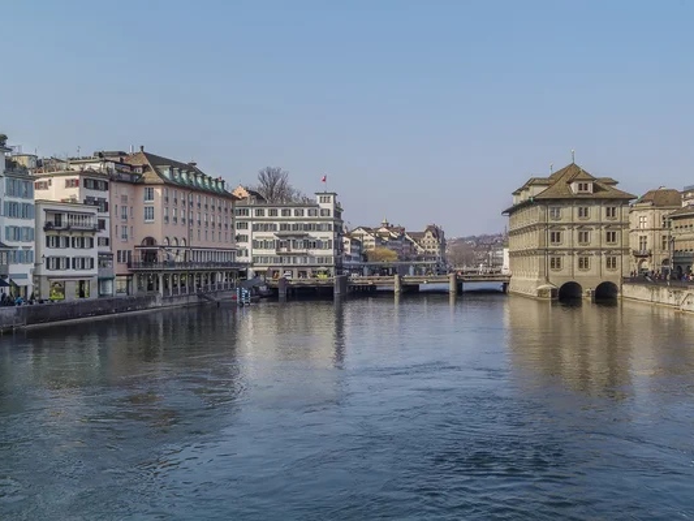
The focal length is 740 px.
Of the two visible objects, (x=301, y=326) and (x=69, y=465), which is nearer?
(x=69, y=465)

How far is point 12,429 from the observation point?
29.0 metres

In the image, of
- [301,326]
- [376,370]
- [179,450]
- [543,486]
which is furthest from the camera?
[301,326]

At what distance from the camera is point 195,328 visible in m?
68.4

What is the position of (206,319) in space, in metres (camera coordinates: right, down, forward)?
(-14.96, 6.31, 78.82)

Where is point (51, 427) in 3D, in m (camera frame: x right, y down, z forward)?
(-11.58, 6.56, 29.13)

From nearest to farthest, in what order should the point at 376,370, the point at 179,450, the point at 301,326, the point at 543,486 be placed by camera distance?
the point at 543,486, the point at 179,450, the point at 376,370, the point at 301,326

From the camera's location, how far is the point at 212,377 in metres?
40.5

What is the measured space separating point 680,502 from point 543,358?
25721 mm

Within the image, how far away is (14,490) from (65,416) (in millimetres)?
9117

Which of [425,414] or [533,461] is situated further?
[425,414]

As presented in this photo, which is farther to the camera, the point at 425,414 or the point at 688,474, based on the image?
the point at 425,414

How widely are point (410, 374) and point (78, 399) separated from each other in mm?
17138

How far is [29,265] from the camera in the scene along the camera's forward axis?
75864 mm

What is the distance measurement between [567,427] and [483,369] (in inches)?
554

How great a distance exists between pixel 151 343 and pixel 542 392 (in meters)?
32.3

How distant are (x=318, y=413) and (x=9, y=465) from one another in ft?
39.1

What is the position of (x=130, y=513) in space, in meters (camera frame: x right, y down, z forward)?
(-5.91, 6.93, 20.30)

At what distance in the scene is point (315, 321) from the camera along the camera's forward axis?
77458 millimetres

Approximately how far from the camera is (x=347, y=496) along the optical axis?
69.9ft

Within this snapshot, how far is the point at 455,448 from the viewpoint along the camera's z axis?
83.6 feet

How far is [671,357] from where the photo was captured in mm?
45317

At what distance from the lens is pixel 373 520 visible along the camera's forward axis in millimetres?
19677
